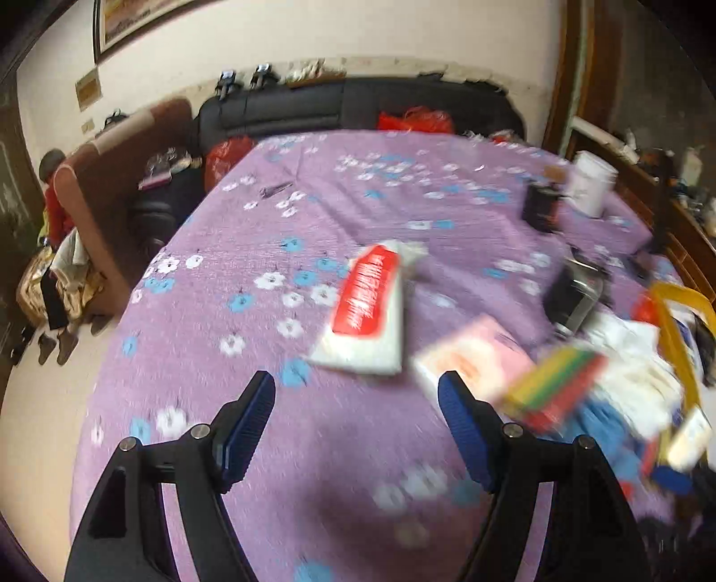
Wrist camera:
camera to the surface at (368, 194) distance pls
350 mm.

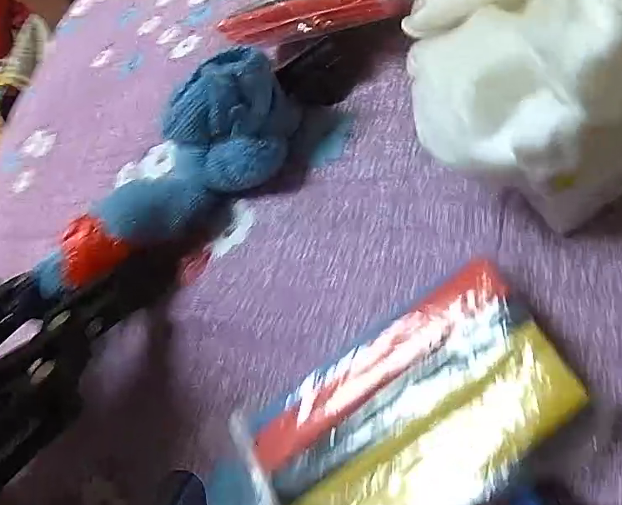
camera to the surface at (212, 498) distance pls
148 mm.

